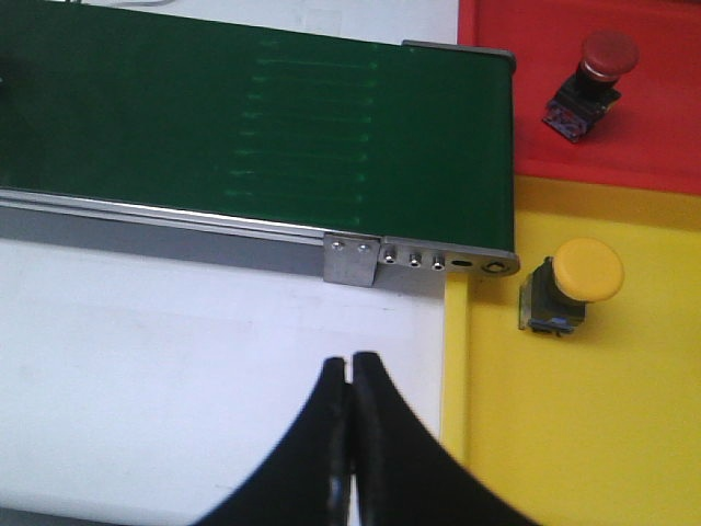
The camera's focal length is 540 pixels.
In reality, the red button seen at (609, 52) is 36 mm wide.
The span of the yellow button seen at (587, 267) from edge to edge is 37 mm.
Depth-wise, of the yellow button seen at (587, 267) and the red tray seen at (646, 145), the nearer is the yellow button.
